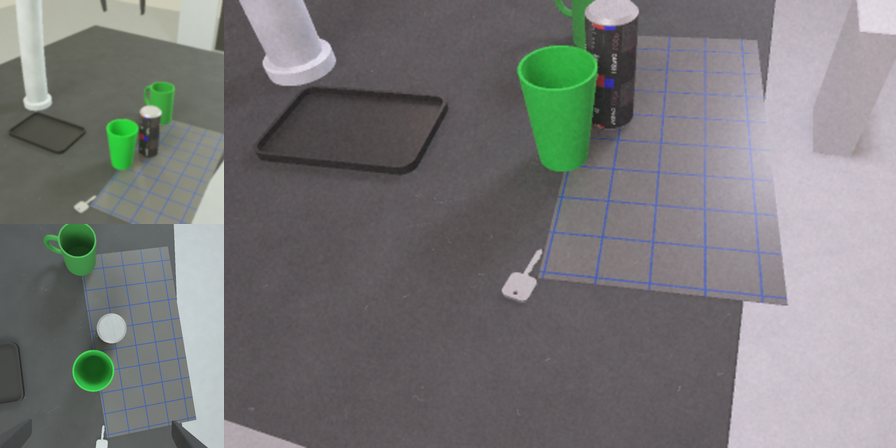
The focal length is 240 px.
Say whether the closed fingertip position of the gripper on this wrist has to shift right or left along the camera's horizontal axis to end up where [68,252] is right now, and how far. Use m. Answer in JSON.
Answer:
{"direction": "left", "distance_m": 0.093}

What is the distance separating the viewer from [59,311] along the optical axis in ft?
1.795

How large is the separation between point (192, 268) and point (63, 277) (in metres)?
1.230

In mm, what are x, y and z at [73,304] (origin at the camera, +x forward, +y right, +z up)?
(550, -87, 71)

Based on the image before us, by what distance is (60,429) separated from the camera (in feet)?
1.757

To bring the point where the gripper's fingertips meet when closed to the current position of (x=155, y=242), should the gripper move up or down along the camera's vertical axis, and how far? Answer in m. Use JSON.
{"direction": "up", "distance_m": 0.285}

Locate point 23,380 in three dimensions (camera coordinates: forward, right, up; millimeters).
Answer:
(534, -195, -99)

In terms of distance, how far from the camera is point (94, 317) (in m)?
0.551

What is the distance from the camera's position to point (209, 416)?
59.74 inches

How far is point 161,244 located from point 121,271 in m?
0.119

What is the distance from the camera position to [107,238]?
56.3 centimetres

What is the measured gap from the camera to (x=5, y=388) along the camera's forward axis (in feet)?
1.732

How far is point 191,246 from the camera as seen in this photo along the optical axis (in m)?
1.561

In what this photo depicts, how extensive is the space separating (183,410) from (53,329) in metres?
0.355

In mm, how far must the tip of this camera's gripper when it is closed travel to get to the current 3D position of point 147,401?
415

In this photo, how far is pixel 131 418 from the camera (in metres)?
0.547

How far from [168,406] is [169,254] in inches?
14.27

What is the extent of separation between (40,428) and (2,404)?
0.096 m

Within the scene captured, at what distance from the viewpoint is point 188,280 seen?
1549mm

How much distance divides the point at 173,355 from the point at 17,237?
0.448 m

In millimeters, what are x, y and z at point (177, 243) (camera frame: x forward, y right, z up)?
(1554, 430, 605)
